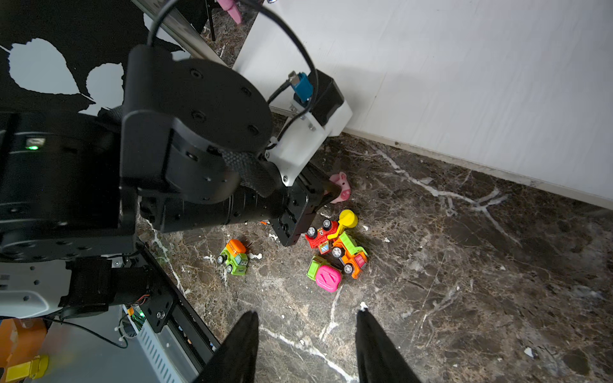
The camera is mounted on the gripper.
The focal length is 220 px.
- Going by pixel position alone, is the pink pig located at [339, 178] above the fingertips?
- Yes.
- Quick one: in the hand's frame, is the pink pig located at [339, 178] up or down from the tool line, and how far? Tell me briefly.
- Move 2.2 centimetres down.
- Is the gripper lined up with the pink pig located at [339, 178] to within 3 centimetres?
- no
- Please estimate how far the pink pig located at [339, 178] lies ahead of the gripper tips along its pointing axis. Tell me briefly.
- 20.7 centimetres along the approach axis.
